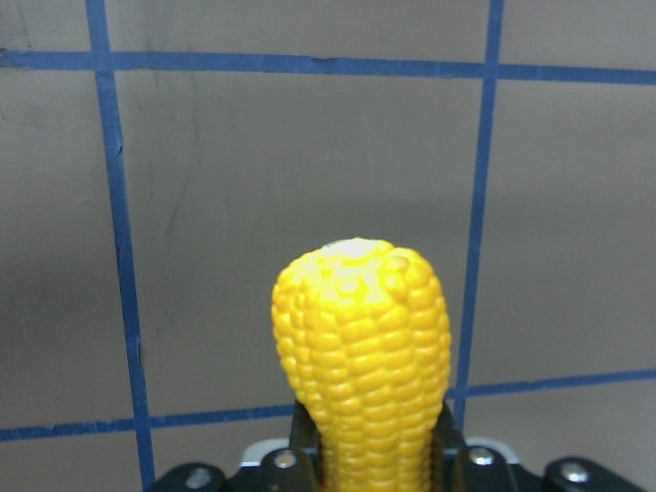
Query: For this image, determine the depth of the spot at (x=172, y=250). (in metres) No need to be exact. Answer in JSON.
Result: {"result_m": 0.30}
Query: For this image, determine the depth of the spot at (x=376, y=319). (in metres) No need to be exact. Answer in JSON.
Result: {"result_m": 0.12}
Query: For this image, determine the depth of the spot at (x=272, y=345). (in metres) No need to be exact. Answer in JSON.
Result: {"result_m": 0.33}
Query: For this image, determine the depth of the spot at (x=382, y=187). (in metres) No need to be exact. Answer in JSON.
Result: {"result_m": 0.32}
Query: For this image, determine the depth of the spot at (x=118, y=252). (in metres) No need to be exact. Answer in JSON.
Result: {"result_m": 0.30}
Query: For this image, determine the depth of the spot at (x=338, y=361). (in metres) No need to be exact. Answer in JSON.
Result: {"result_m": 0.12}
